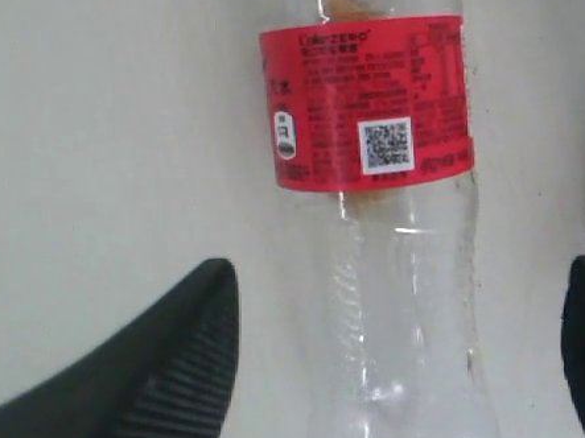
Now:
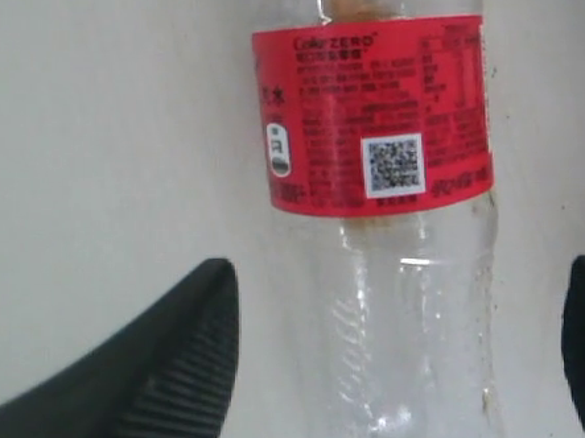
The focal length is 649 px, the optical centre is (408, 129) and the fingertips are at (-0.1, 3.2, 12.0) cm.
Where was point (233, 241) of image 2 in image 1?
[241, 226]
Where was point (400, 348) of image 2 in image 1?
[394, 312]
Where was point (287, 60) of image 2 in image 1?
[292, 54]
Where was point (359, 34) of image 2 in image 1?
[356, 31]
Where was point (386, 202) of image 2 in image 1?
[380, 178]
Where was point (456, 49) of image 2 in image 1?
[439, 44]
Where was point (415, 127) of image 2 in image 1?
[405, 112]
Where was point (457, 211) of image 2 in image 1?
[442, 187]
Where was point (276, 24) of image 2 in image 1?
[282, 24]
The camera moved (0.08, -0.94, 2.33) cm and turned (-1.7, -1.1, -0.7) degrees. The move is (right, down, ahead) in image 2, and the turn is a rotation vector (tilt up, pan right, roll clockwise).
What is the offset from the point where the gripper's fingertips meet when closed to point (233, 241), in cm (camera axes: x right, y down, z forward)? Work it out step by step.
Same point in image 1: (241, 226)
Lens distortion: small
Corrected for the turn = (241, 226) rotated by (1.7, 1.1, 0.7) degrees = (254, 204)
Parallax in y = 204 - 241 = -37 px
Pixels from centre = 204 - 129 = 75 px
Depth = (focal length · move down - pixels from centre · move ahead) / parallax = (649 · (-0.94) - 75 · 2.33) / (-37) = (-610.06 - 174.75) / (-37) = -784.81 / (-37) = 21.2 cm
Right of the camera = (x - centre x) · depth / focal length = (233 - 408) · 21.2 / 649 = -5.7 cm
Down from the camera = (y - centre y) · depth / focal length = (241 - 129) · 21.2 / 649 = 3.7 cm
From the fingertips = (right, down, depth) - fingertips = (-5.7, 3.7, 21.2) - (-0.1, 3.2, 12.0) = (-5.6, 0.5, 9.2) cm
Would the fingertips close on that exact spot? no
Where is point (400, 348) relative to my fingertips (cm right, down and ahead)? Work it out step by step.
Same point in image 1: (394, 312)
Lens distortion: small
Corrected for the turn = (394, 312) rotated by (1.7, 1.1, 0.7) degrees = (404, 291)
Parallax in y = 291 - 348 = -57 px
Pixels from centre = 291 - 129 = 162 px
Depth = (focal length · move down - pixels from centre · move ahead) / parallax = (649 · (-0.94) - 162 · 2.33) / (-57) = (-610.06 - 377.46) / (-57) = -987.52 / (-57) = 17.3 cm
Right of the camera = (x - centre x) · depth / focal length = (400 - 408) · 17.3 / 649 = -0.2 cm
Down from the camera = (y - centre y) · depth / focal length = (348 - 129) · 17.3 / 649 = 5.8 cm
From the fingertips = (right, down, depth) - fingertips = (-0.2, 5.8, 17.3) - (-0.1, 3.2, 12.0) = (-0.1, 2.6, 5.3) cm
Would the fingertips close on that exact spot? no
